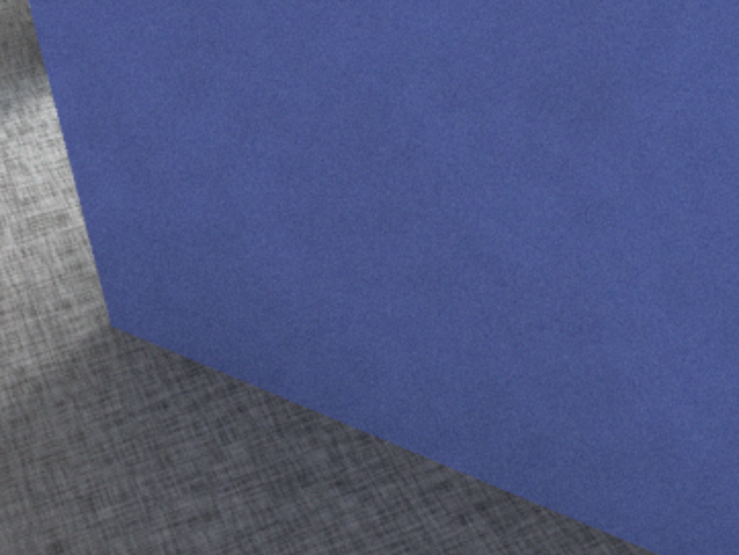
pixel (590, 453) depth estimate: 46.6 cm.
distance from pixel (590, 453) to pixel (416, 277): 7.8 cm.
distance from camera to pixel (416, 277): 46.5 cm.
